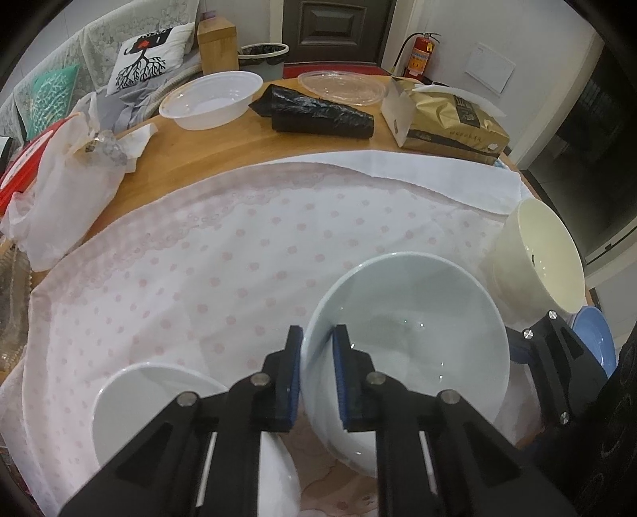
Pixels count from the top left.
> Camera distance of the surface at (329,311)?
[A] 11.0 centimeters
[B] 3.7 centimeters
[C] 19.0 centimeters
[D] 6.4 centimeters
A
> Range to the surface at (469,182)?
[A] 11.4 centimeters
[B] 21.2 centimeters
B
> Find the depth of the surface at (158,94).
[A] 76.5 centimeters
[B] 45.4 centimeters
B
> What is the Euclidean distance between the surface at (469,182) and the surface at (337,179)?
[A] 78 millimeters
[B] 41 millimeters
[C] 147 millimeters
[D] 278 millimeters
C
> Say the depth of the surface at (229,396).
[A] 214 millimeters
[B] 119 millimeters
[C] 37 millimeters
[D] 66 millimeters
D
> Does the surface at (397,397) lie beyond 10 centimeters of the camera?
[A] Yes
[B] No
B
